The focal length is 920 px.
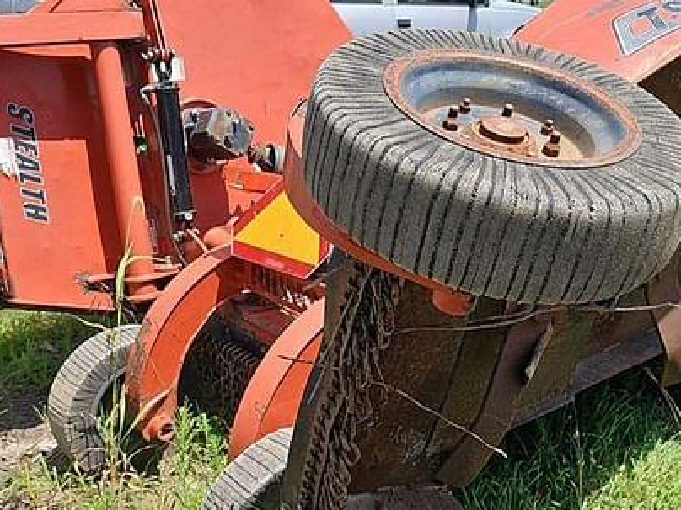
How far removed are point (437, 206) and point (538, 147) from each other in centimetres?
35

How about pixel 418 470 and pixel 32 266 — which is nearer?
pixel 418 470

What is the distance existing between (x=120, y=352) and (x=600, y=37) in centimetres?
173

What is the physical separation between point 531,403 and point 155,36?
5.39ft

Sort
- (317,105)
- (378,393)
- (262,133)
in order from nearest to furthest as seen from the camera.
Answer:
(317,105) → (378,393) → (262,133)

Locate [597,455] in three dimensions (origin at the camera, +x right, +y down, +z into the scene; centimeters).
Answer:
(82, 64, 292)

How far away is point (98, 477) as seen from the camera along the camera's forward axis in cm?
296

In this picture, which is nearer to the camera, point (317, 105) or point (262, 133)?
point (317, 105)

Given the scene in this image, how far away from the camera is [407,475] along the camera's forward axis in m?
2.30

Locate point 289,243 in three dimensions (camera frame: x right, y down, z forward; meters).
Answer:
(-0.15, -0.03, 2.65)

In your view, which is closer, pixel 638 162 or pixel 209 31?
pixel 638 162

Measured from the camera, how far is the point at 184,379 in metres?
3.42

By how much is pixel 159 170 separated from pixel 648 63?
1698mm

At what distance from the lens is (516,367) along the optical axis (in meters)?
2.20

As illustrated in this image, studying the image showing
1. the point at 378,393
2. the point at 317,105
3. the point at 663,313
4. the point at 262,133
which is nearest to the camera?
the point at 317,105

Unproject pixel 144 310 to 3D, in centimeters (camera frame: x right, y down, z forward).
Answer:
(-68, 19, 317)

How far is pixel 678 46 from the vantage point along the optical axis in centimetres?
207

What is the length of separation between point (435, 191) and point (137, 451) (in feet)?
6.54

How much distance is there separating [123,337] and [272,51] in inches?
48.2

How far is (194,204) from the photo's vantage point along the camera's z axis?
3270 millimetres

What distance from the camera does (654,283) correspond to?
2473mm

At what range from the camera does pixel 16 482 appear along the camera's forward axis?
9.81 ft

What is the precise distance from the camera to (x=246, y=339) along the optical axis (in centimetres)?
317
